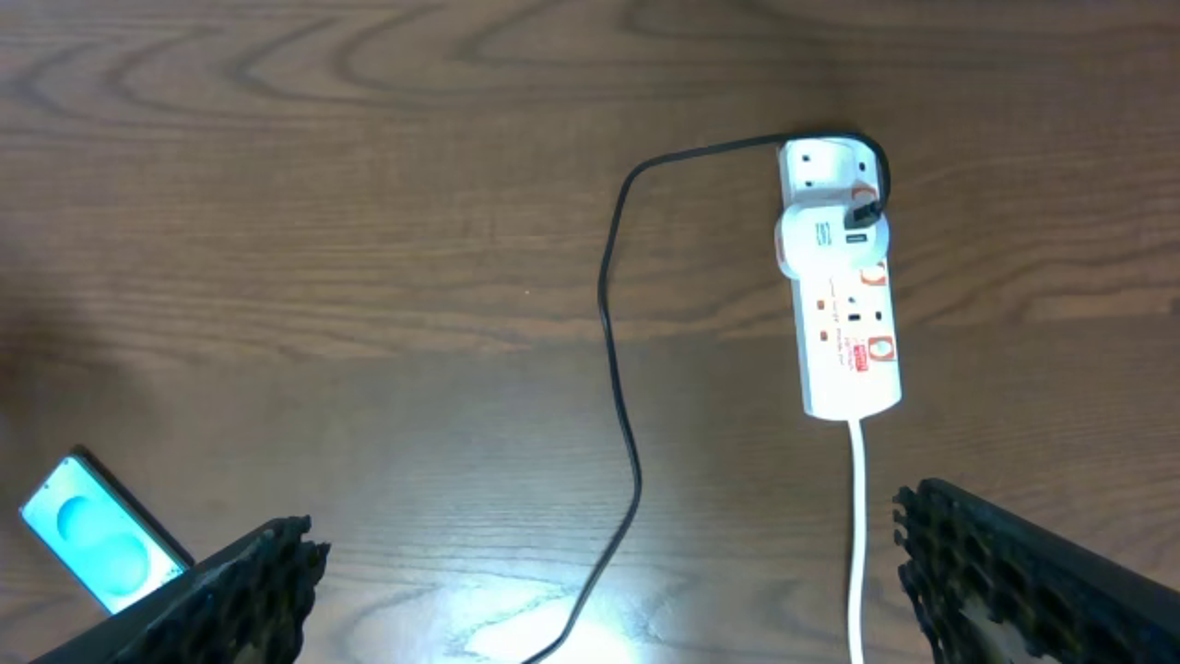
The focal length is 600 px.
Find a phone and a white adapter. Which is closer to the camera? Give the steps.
Phone: pixel (124, 559), depth ≈ 47.3 cm
White adapter: pixel (830, 242), depth ≈ 39.6 cm
Depths: 39.6 < 47.3
Closer to the camera: white adapter
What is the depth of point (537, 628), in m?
0.450
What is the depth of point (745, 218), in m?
0.460
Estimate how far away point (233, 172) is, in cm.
49.5
